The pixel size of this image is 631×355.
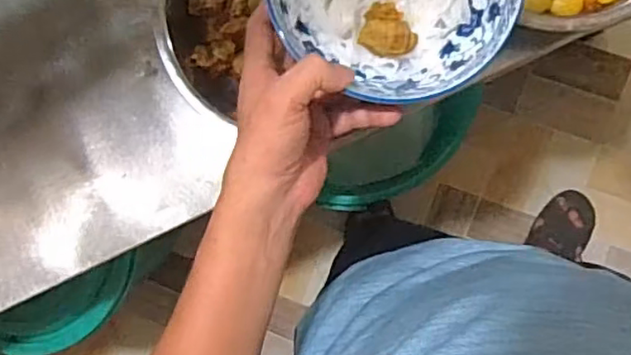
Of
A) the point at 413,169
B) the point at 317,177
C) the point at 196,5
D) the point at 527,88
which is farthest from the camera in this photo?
the point at 527,88

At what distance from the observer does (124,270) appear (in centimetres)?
85.5

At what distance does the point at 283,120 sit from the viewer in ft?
1.27

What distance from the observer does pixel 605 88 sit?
1.26 metres

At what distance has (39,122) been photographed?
2.121 ft

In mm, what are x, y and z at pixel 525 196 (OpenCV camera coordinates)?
(411, 37, 1298)

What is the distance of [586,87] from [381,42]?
3.108 feet

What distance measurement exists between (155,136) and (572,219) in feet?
3.04

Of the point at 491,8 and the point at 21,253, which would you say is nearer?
the point at 491,8

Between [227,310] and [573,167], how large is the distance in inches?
41.06

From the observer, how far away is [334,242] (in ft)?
4.26

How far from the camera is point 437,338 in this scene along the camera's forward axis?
35.3 cm

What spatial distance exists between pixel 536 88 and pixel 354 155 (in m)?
0.56

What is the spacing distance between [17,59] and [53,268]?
22.8cm

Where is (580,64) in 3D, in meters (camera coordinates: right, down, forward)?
(0.499, -0.216, 1.256)

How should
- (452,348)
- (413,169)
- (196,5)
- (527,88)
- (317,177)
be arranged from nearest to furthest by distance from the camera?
(452,348) → (317,177) → (196,5) → (413,169) → (527,88)

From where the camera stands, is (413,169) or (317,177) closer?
(317,177)

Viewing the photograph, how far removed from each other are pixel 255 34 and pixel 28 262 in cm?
39.8

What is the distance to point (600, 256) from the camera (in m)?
1.27

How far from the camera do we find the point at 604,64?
4.112ft

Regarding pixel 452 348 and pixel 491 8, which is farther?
pixel 491 8

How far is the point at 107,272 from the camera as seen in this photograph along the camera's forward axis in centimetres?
84.7

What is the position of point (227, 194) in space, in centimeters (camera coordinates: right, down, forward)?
(-5.9, 1.1, 40.7)
